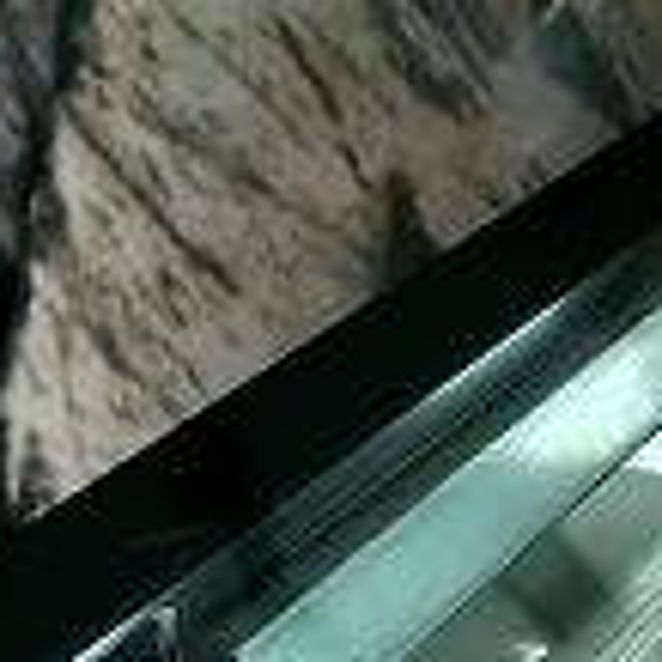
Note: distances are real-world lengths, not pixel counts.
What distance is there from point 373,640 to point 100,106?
0.196 m

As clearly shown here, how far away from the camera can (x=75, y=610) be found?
0.435 meters

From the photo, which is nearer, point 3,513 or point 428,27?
point 3,513

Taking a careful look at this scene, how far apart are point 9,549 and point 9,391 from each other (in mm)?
47

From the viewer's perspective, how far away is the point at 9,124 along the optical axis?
0.440 metres

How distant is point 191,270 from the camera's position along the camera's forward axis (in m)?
0.484

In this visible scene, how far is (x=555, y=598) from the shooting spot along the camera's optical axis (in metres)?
0.551

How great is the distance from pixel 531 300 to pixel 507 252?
2.2 cm

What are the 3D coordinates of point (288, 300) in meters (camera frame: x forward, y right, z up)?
(0.512, -0.015, 0.011)

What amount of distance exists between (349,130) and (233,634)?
19.3 cm

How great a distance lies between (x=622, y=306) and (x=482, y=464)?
124mm

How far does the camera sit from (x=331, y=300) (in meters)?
0.526

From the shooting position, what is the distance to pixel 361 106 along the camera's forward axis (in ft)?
1.793

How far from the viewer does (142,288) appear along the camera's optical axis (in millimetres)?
469

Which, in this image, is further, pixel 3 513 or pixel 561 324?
pixel 561 324

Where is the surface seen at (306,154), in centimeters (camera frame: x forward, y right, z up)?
(52.5, -0.9, 6.2)

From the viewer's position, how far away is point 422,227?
563 millimetres

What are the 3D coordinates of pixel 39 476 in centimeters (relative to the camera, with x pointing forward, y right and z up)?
(43.3, -8.8, -4.4)

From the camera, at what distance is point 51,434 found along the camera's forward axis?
0.438m

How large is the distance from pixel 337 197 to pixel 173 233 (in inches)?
3.06
